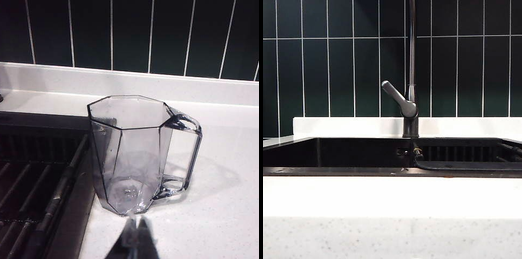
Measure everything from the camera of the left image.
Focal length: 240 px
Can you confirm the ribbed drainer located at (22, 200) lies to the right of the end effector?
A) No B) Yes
A) No

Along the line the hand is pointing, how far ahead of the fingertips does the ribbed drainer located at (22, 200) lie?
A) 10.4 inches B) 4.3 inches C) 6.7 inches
C) 6.7 inches

